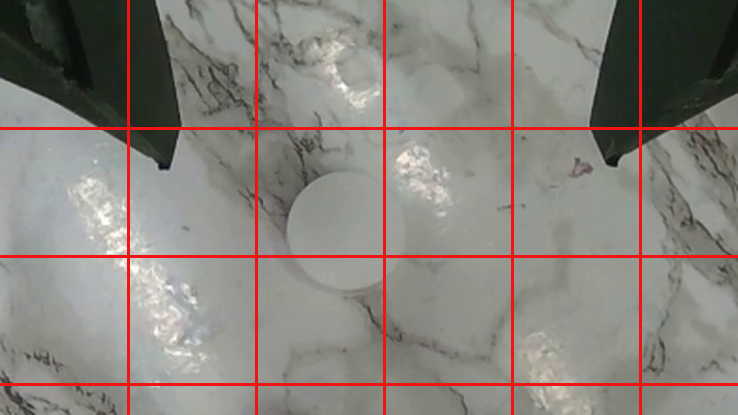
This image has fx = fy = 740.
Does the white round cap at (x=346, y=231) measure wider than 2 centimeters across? yes
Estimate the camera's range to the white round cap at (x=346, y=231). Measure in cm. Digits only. 23.6
